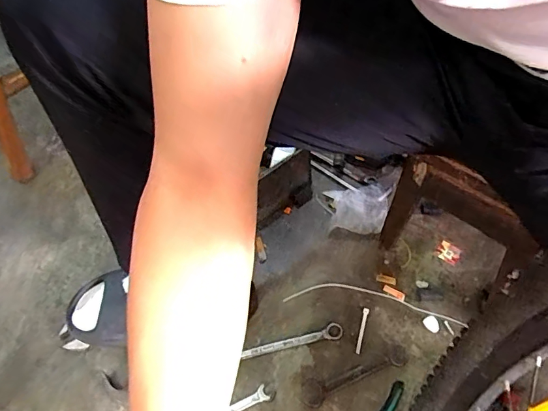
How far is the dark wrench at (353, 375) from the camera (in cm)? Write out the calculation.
Edge pixels: (301, 398), (404, 349)
Real size across the line of sight ≈ 16.5 cm
Size in pixels = √((404 − 301)² + (398 − 349)²) = 114 px
Focal length ≈ 420 px
Distance from the camera = focal length × real size / size in pixels = 420 × 16.5 / 114 = 60.8 cm
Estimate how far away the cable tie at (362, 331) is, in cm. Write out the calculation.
Edge pixels: (366, 307), (357, 354)
Real size across the line of sight ≈ 7.5 cm
Size in pixels = √((366 − 357)² + (354 − 307)²) = 48 px
Distance from the camera = focal length × real size / size in pixels = 420 × 7.5 / 48 = 65.6 cm
